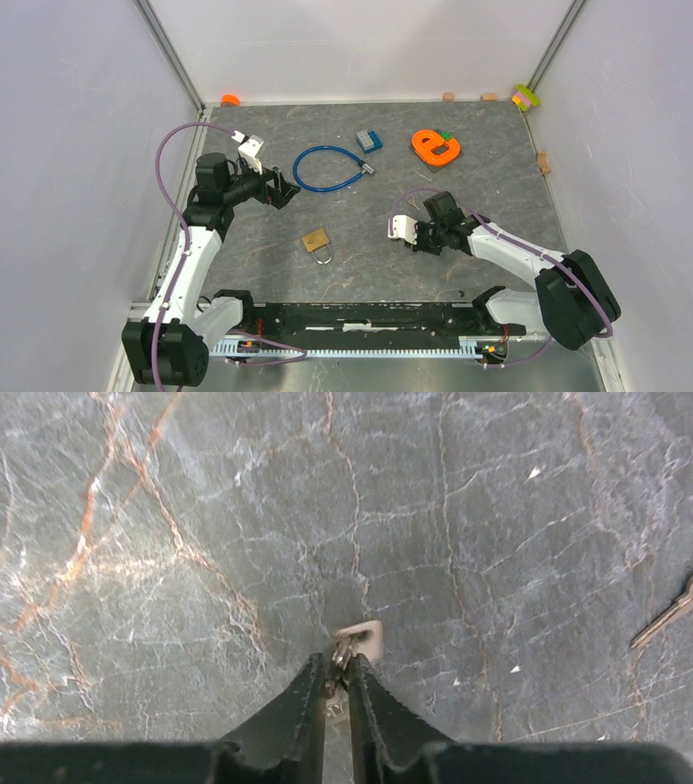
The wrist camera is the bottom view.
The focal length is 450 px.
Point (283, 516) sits 0.142 metres from the camera.
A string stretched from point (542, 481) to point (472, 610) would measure 0.049 metres.
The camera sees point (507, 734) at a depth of 0.180 metres.
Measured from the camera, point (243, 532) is 0.141 metres away.
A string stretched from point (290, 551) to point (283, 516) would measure 0.011 metres.
